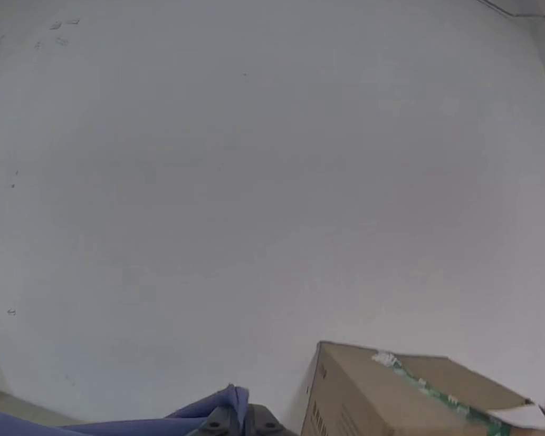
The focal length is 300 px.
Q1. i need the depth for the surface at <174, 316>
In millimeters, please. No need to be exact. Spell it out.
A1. nine hundred fifty-eight millimetres

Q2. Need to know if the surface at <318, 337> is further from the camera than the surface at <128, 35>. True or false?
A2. false

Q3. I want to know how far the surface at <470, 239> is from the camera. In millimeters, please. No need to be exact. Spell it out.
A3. one thousand seventy-seven millimetres

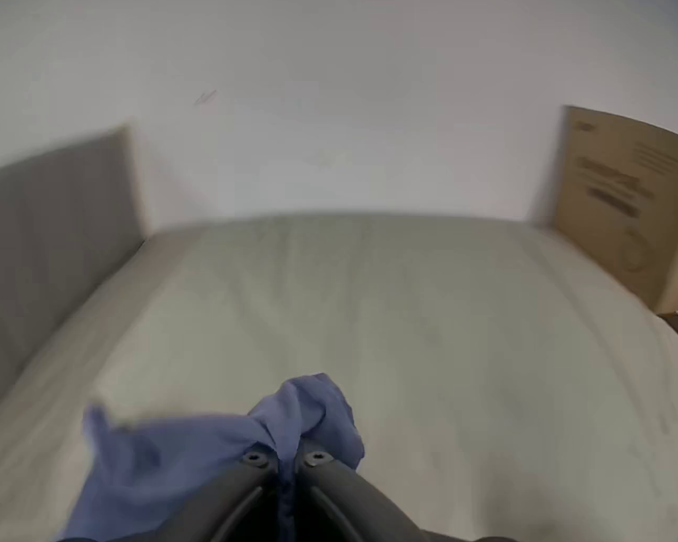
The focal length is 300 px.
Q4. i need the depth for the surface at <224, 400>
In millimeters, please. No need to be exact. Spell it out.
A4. three hundred twenty-eight millimetres

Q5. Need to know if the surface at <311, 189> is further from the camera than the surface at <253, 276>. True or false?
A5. true

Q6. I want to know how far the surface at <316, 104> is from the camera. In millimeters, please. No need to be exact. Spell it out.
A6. eight hundred thirty-one millimetres

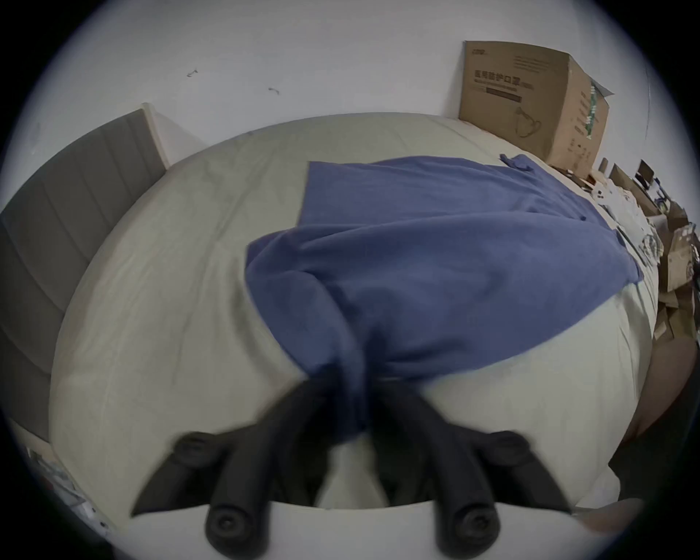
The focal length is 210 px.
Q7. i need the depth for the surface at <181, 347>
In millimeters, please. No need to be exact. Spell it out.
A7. one hundred twenty-three millimetres

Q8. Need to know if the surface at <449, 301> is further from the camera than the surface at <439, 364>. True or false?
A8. true

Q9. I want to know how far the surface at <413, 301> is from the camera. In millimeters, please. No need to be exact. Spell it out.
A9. one hundred thirty-one millimetres

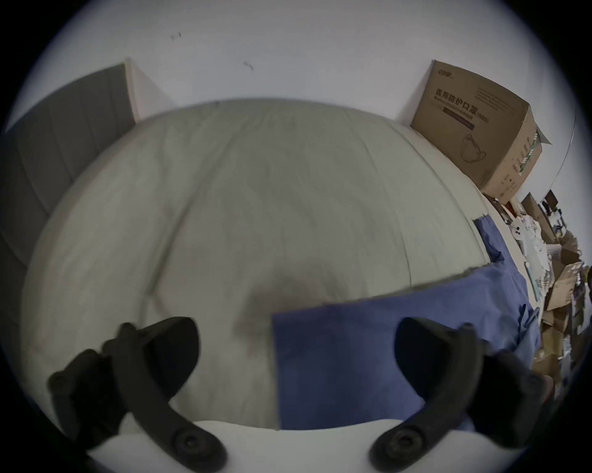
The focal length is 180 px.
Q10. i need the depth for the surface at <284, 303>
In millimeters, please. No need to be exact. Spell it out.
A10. one hundred thirty-four millimetres

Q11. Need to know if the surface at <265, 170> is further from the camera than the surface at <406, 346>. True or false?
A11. true

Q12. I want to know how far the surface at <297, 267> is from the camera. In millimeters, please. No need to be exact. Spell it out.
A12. one hundred fifty-five millimetres

